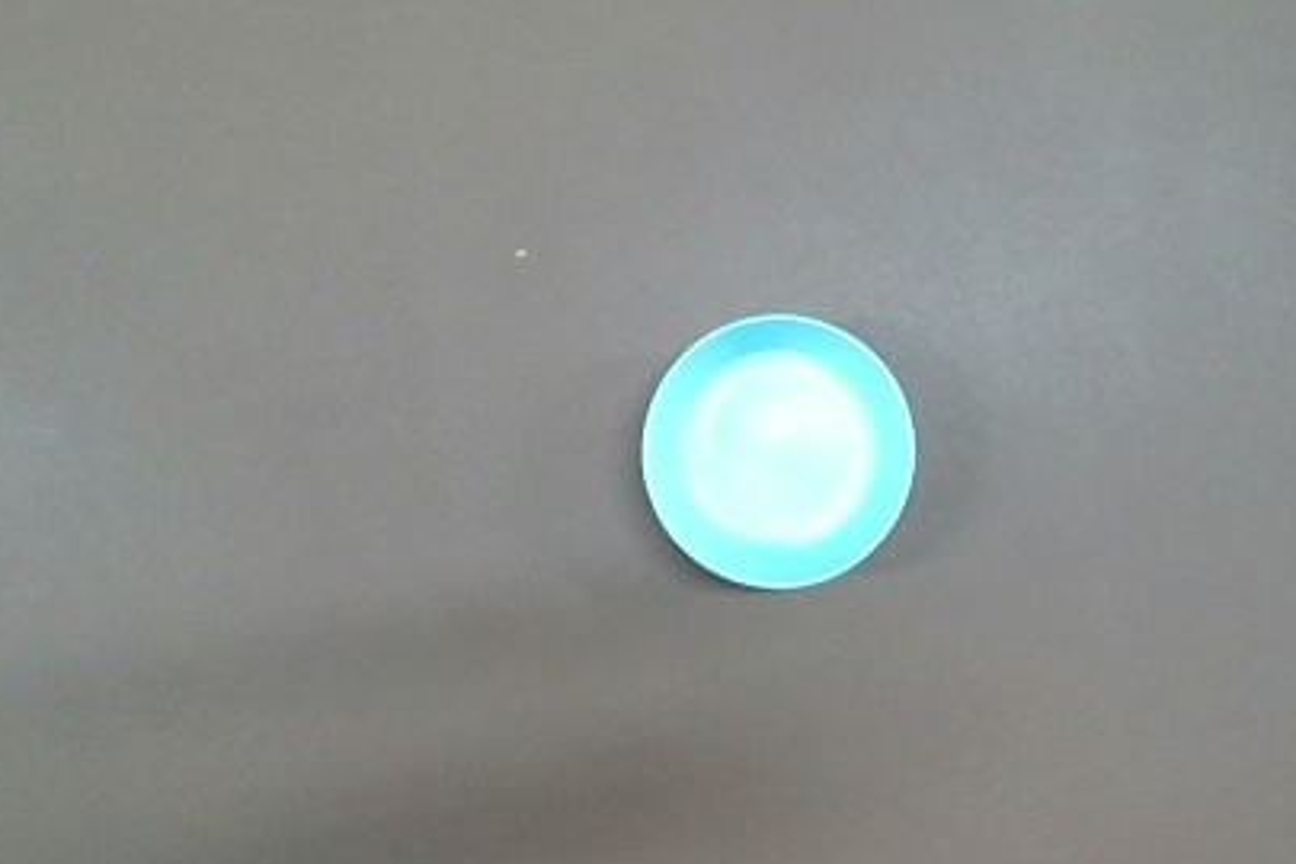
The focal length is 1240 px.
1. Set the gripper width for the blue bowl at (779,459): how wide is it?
Approx. 12.3 centimetres.
